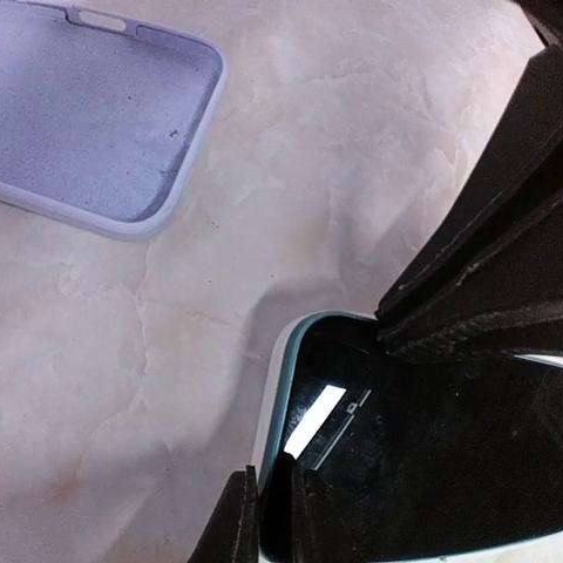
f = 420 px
<question>How much up or down, in end-effector terms, separates the jaws' aim from the empty case near (56, 106)? Answer in millimetres. Positive means down.</question>
<answer>-88</answer>
<question>How far is the empty case near (56, 106) laterally from where the fingertips are? Answer in millimetres. Count right as positive.</question>
<answer>-66</answer>
<question>How far forward until the jaws are level with the empty case near (56, 106)? Answer in millimetres.</question>
<answer>59</answer>
